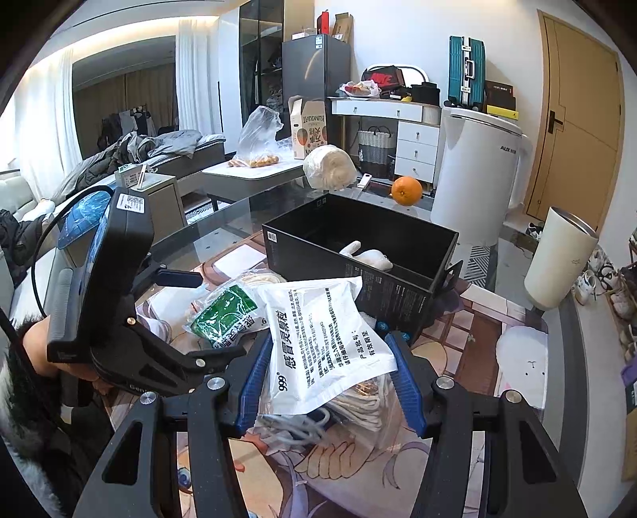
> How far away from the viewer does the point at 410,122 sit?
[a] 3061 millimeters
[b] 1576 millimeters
[b] 1576 millimeters
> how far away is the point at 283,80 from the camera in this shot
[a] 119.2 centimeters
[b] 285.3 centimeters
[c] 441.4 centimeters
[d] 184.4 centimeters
[d] 184.4 centimeters
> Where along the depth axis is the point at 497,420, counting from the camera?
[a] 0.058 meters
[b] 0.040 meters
[a] 0.058 meters
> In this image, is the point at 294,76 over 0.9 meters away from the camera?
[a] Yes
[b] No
[a] Yes
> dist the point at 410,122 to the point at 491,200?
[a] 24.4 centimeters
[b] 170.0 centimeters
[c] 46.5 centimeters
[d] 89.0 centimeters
[b] 170.0 centimeters
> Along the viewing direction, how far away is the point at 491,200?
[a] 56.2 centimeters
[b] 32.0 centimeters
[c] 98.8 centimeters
[b] 32.0 centimeters
